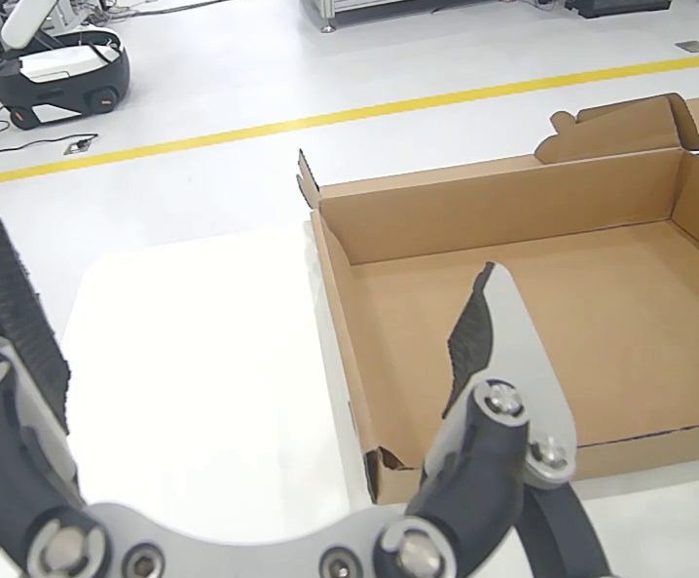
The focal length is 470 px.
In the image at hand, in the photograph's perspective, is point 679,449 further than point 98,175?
No

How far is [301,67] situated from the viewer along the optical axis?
2477mm

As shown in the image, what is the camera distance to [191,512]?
0.953 feet

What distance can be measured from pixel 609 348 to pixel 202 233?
1420 millimetres

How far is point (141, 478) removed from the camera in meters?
0.302

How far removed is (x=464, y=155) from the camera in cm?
184.5

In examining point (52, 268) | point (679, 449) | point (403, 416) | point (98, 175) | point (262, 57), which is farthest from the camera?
point (262, 57)

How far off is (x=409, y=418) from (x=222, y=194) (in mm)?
1558

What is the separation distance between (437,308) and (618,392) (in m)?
0.126

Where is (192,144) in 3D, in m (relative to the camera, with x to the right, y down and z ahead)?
(-0.698, -0.651, 1.985)

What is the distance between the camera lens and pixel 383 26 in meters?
2.810

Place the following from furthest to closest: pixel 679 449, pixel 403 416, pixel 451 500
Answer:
pixel 403 416 > pixel 679 449 > pixel 451 500

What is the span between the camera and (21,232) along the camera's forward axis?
1610mm

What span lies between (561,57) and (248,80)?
1549mm

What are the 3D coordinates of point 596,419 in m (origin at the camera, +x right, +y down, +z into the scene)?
(0.151, 0.080, 0.330)

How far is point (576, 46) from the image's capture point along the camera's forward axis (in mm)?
2441

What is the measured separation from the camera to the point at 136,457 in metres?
0.312

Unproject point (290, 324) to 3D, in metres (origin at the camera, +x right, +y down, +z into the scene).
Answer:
(-0.049, 0.029, 0.394)

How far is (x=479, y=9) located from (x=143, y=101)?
2.084m

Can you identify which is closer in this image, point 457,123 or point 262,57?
point 457,123

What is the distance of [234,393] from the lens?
350mm

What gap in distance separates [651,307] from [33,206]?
2072mm

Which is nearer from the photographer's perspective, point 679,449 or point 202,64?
point 679,449
